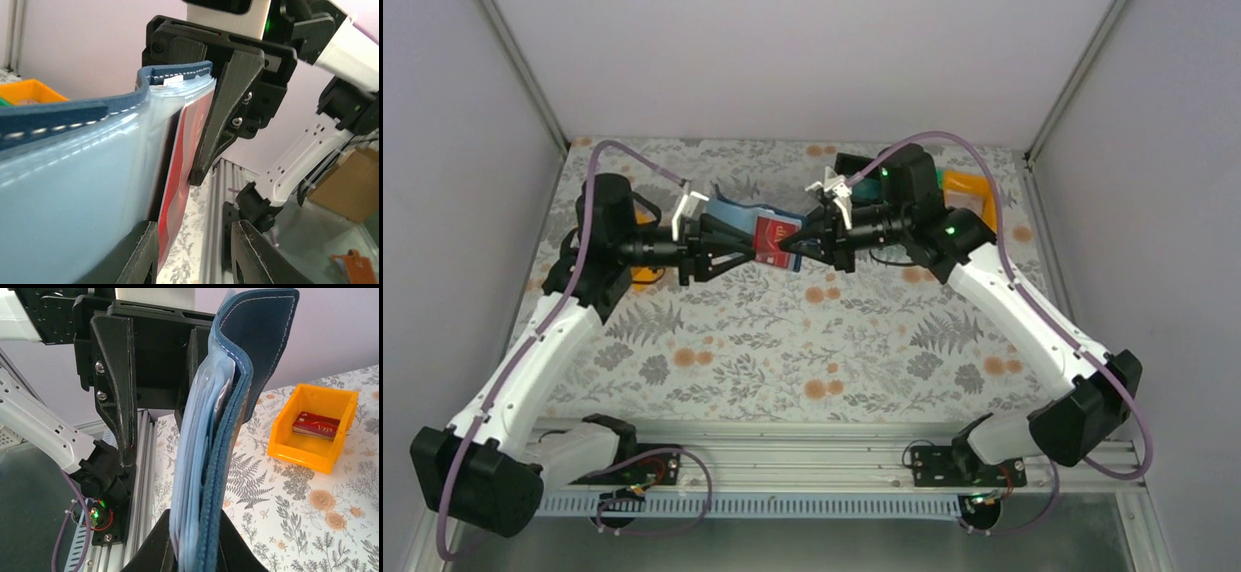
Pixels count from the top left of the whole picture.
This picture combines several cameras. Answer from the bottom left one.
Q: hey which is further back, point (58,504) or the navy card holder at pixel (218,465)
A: Point (58,504).
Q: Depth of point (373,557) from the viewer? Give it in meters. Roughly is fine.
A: Roughly 0.36 meters.
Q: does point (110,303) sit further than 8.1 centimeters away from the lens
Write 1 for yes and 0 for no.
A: 1
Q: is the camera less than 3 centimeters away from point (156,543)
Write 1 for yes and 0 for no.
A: 0
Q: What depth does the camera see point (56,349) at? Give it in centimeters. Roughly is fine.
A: Roughly 65 centimeters.
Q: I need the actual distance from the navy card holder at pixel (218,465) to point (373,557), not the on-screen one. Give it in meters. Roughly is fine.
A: Roughly 0.43 meters.
